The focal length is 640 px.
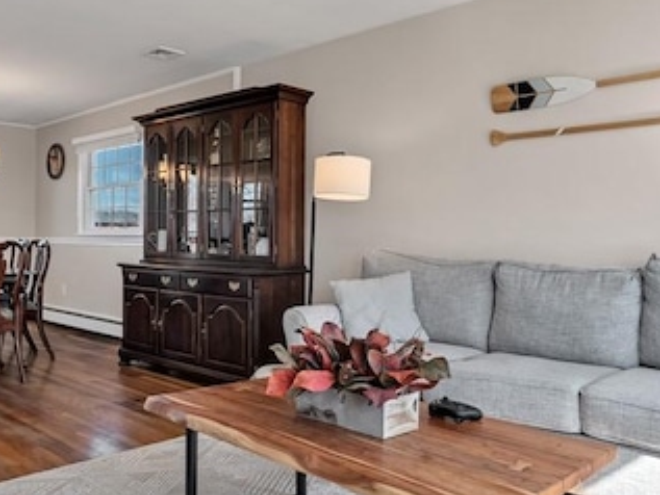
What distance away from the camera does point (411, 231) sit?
412cm

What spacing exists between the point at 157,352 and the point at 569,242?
113 inches

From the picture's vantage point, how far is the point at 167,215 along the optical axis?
4.91 meters

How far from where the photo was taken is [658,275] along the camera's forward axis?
120 inches

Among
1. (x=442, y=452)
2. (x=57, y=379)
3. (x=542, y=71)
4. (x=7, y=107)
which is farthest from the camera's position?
(x=7, y=107)

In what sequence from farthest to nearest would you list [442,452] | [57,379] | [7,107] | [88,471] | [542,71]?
[7,107]
[57,379]
[542,71]
[88,471]
[442,452]

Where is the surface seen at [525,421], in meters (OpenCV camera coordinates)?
(0.76, 0.69, 2.69)

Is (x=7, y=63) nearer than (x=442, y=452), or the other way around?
(x=442, y=452)

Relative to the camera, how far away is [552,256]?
141 inches

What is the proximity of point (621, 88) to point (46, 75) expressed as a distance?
14.1ft

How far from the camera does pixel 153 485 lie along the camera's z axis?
2.59 m

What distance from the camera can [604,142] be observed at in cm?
342

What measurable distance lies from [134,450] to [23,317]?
2.12 meters

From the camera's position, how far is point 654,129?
3266 millimetres

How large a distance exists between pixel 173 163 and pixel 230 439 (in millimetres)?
3412

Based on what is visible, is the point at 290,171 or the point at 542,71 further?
the point at 290,171

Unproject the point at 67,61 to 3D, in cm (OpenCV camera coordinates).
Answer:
(-207, -147, 479)

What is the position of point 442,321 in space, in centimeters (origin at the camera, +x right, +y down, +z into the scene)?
(58, 39, 353)

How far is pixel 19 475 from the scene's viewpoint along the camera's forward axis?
8.59 feet

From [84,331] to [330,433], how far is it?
17.8ft

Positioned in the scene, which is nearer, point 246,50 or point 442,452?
point 442,452

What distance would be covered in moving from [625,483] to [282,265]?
8.02 feet

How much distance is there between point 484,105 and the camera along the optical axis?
3.82 m
